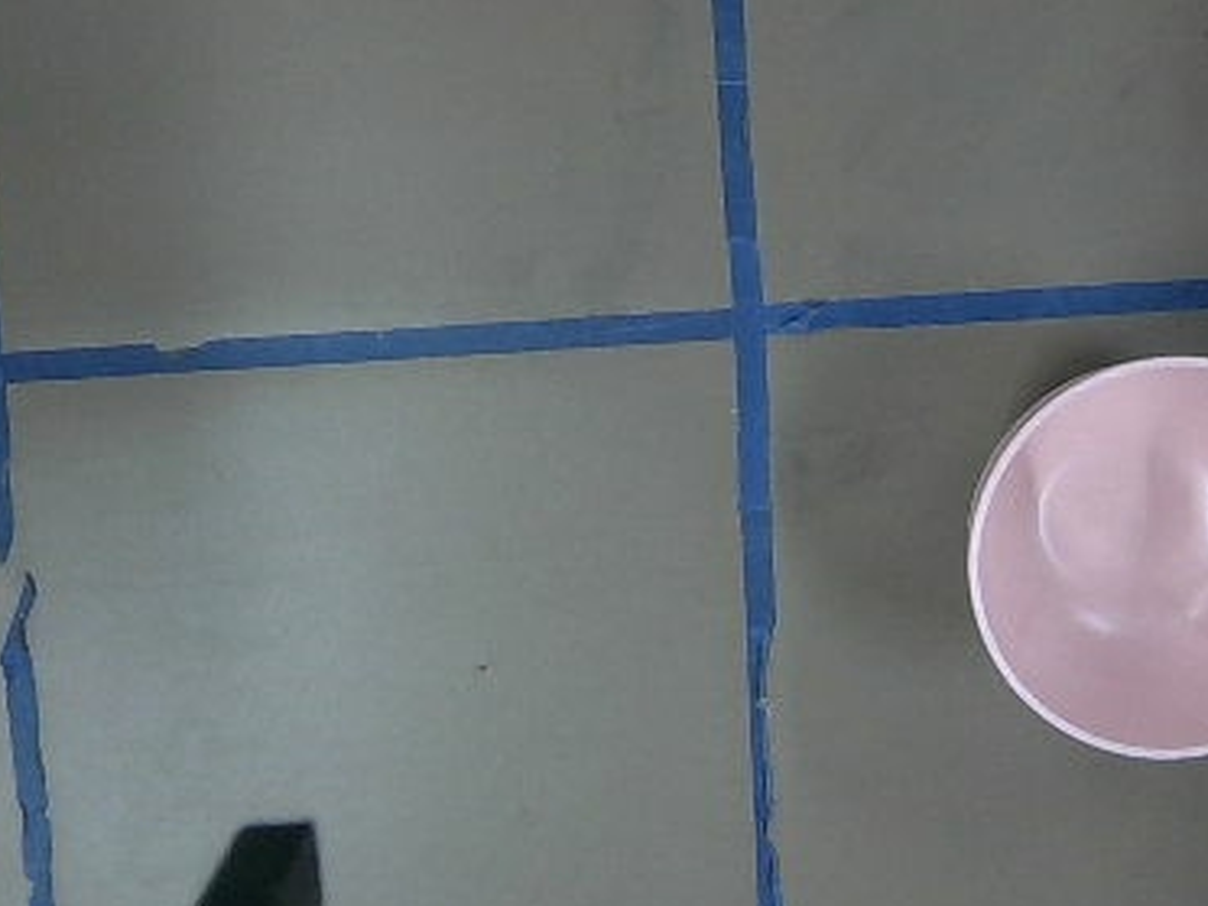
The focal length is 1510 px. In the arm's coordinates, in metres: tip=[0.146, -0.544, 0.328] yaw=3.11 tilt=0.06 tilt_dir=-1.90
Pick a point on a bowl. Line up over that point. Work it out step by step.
Bowl: at (1177, 511)
Going straight down, the gripper lands at: (688, 443)
Error right in the image ≈ 0.156 m
Error up in the image ≈ -0.026 m
Image right, in the arm's axes = (cos(yaw), sin(yaw)) = (cos(3.11), sin(3.11)) = (-1.000, 0.032)
Image up, in the arm's axes = (-sin(yaw), cos(yaw)) = (-0.032, -1.000)
Move = error right * image right + error up * image up = 0.156 * (-1.000, 0.032) + (-0.026) * (-0.032, -1.000) = (-0.155, 0.031) m
New position = tip + move = (0.146, -0.544) + (-0.155, 0.031) = (-0.009, -0.513) m
Length of the move = sqrt((-0.155)^2 + 0.031^2) = 0.158 m
Lined up before moving (within 0.02 m)? 0.158 >= 0.02, so no
